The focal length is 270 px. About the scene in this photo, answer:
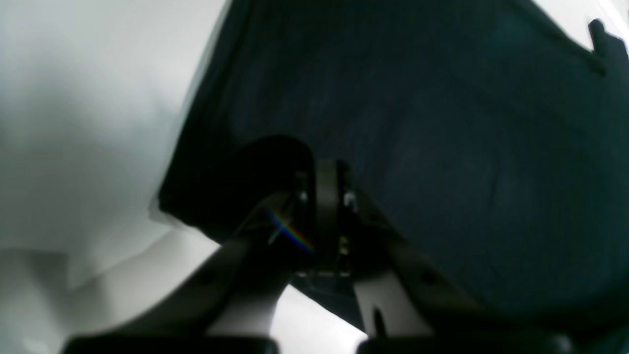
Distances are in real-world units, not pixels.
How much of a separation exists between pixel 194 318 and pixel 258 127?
0.152 meters

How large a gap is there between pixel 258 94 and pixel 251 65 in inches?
0.80

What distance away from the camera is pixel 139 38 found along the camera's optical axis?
16.1cm

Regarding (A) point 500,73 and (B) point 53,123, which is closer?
(B) point 53,123

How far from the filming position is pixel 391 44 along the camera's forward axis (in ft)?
0.774

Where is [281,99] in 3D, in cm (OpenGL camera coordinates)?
(-2.8, 6.0, -19.8)

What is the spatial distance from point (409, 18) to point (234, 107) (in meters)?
0.183

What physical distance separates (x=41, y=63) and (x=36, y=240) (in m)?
0.094

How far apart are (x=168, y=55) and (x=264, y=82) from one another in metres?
0.061

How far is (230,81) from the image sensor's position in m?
0.180

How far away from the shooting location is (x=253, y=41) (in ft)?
0.621

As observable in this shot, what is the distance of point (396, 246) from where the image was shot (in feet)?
0.239

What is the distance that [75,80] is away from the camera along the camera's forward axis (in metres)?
0.146

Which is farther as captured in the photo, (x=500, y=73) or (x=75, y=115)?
(x=500, y=73)

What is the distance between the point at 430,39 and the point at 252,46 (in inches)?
6.66

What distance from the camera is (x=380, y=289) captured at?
0.073 meters

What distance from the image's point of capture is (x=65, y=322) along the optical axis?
129 mm

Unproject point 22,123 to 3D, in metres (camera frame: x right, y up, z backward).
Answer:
(-0.154, 0.029, -0.135)

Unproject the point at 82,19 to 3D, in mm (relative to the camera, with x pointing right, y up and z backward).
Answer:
(-137, 93, -152)

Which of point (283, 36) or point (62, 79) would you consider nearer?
point (62, 79)

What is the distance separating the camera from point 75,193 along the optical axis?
0.450ft
